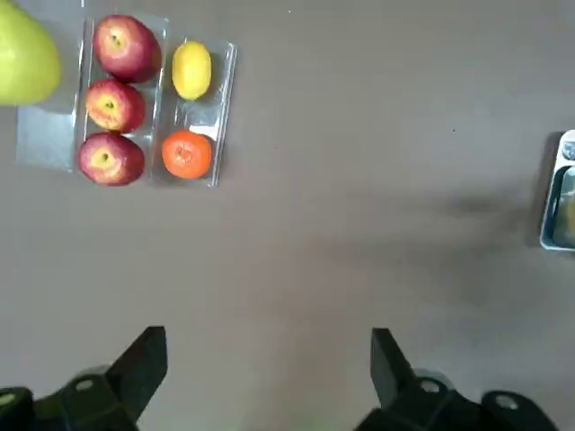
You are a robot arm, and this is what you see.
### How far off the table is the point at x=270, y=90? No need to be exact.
It's 0.00 m up.

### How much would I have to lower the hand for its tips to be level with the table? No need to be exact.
The tips are 0.47 m up.

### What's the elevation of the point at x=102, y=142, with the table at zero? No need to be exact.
It's 0.15 m up.

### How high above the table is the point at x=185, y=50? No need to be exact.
Its height is 0.08 m.

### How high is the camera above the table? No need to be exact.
It's 0.61 m up.

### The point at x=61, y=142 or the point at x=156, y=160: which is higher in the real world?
The point at x=61, y=142 is higher.

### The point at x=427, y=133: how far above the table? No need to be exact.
It's 0.00 m up.

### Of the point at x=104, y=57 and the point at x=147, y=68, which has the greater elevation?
The point at x=104, y=57 is higher.

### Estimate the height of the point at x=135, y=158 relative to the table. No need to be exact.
It's 0.12 m up.

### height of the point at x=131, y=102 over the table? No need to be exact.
It's 0.14 m up.

